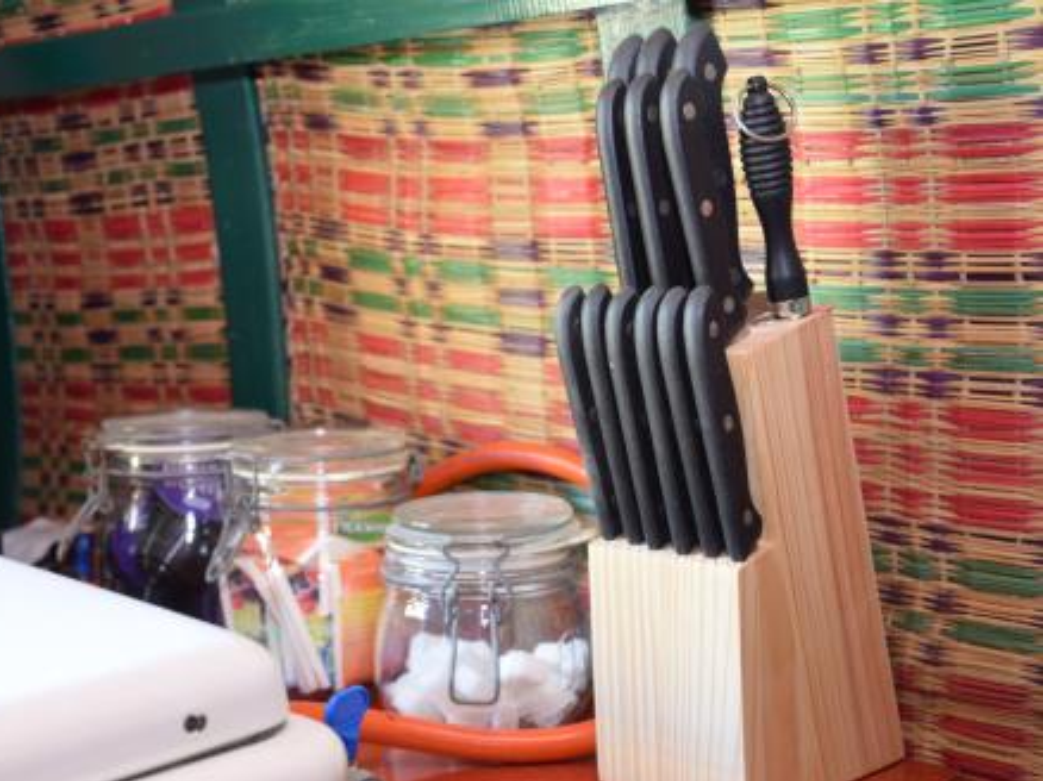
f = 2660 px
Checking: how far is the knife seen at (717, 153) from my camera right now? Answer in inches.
46.3
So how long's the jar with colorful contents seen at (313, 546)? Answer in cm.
13.9
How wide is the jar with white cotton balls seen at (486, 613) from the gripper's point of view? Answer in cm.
11.7
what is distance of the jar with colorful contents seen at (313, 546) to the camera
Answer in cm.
140.8
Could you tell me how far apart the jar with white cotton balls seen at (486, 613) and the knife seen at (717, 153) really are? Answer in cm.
27.6
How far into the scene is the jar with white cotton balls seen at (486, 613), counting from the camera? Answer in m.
1.318
